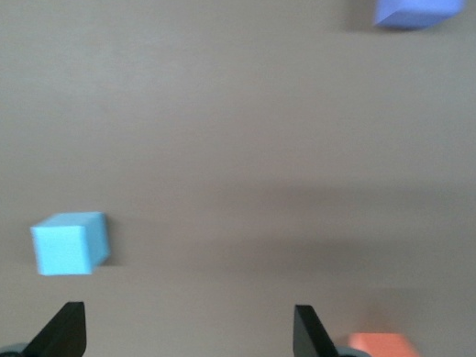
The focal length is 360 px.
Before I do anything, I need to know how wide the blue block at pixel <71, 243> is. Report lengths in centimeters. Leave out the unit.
8.9
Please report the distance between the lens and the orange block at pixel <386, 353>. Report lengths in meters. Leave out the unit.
0.434
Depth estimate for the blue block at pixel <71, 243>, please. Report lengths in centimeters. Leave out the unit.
40.1
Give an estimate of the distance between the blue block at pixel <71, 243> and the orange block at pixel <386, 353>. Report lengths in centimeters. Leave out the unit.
40.2
